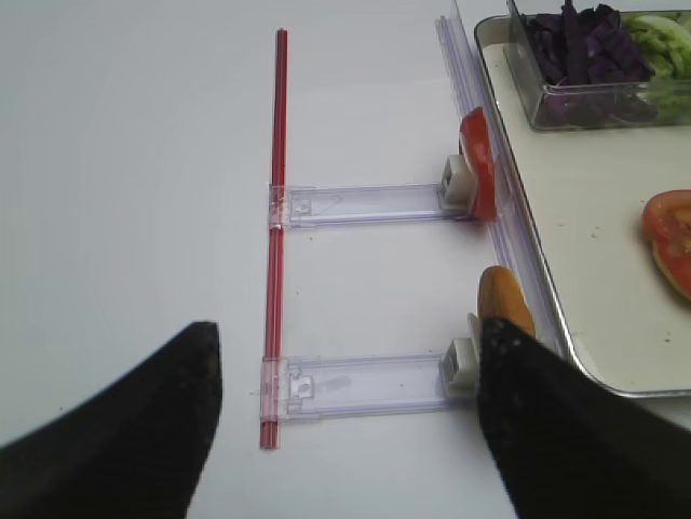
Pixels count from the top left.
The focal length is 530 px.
> The tomato slice located at (476, 148) — left of the gripper or not? Reply YES or NO.
NO.
> Would the gripper still be short of the tomato slice located at (476, 148) after advancing 330 mm in the direction it points? Reply YES or NO.
NO.
